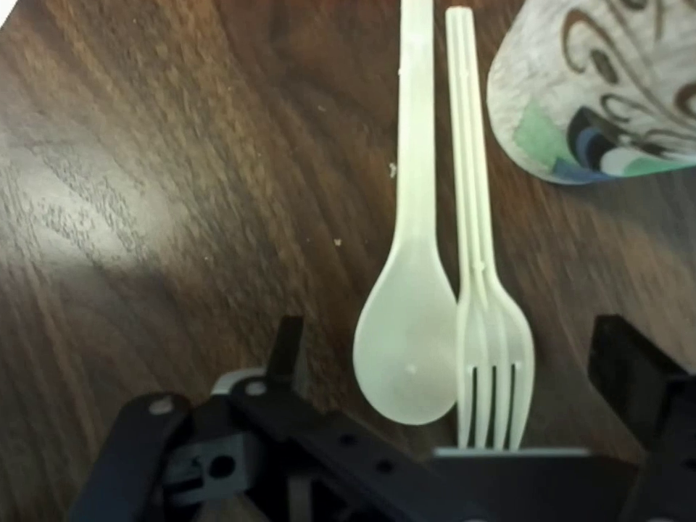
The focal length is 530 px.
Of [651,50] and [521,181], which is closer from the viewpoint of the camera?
[651,50]

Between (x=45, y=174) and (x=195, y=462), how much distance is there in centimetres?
10.4

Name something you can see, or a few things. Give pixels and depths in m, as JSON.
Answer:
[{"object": "fork", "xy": [492, 341], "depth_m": 0.170}, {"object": "spoon", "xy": [409, 341], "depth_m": 0.167}]

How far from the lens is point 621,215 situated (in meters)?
0.18

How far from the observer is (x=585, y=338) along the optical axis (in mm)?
177

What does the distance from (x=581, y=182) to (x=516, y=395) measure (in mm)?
71

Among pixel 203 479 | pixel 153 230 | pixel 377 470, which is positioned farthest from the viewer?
pixel 153 230

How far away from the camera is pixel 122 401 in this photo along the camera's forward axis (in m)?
0.16

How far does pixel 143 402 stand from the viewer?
0.11 m

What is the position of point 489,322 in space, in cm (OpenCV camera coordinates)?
(4.5, 2.0, 17.0)

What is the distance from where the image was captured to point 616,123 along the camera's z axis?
0.12 meters

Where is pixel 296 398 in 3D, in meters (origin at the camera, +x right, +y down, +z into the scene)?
(-0.011, 0.028, 0.110)

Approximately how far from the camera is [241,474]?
0.12 metres

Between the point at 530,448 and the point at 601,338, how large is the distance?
1.87 inches

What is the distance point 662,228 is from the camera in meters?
0.18

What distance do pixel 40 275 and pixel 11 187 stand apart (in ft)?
0.09

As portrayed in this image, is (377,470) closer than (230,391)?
Yes

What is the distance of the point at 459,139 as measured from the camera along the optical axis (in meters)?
0.17
